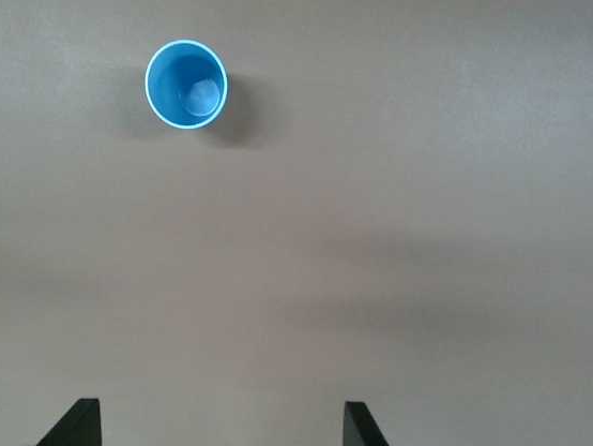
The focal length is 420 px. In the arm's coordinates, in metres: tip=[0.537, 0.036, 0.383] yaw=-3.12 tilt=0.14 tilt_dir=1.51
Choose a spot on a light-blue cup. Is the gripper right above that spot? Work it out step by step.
Light-blue cup: pixel (184, 72)
Going straight down, the gripper lands at: (245, 228)
Gap right in the picture ~ -0.066 m
Gap up in the picture ~ 0.184 m
Picture right, in the arm's axes = (cos(yaw), sin(yaw)) = (cos(-3.12), sin(-3.12)) = (-1.000, -0.022)
Picture up, in the arm's axes = (-sin(yaw), cos(yaw)) = (0.022, -1.000)
Move = gap right * picture right + gap up * picture up = -0.066 * (-1.000, -0.022) + 0.184 * (0.022, -1.000) = (0.070, -0.183) m
New position = tip + move = (0.537, 0.036) + (0.070, -0.183) = (0.607, -0.147) m
Length of the move = sqrt(0.070**2 + (-0.183)**2) = 0.196 m
Lined up (within 0.02 m)? 0.196 >= 0.02, so no
